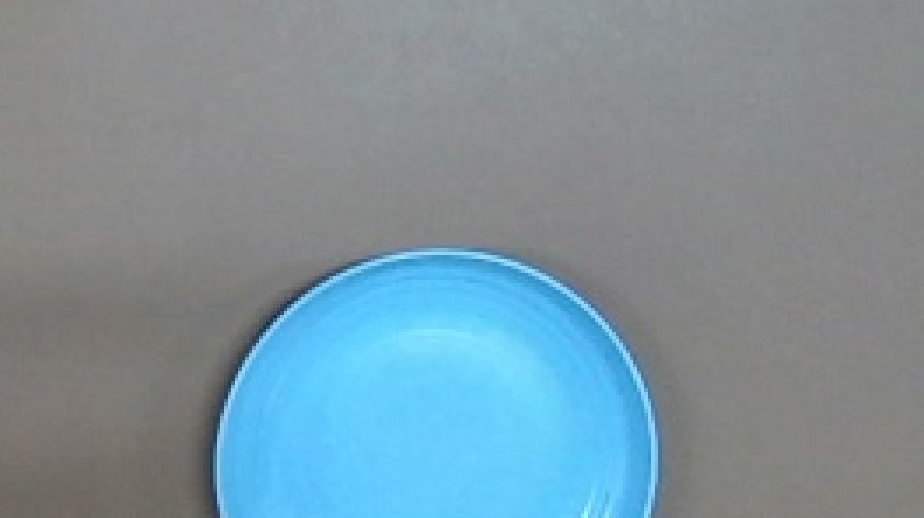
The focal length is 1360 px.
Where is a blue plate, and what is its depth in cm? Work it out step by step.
Pixel: (435, 463)
Edge pixels: (218, 465), (656, 465)
Size in pixels = 656 - 218 = 438 px
True size ≈ 19.6 cm
Distance from the camera = focal length * true size / size in pixels = 1360 * 19.6 / 438 = 60.9 cm
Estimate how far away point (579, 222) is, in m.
0.613
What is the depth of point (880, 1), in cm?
60.0
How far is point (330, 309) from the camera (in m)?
0.606
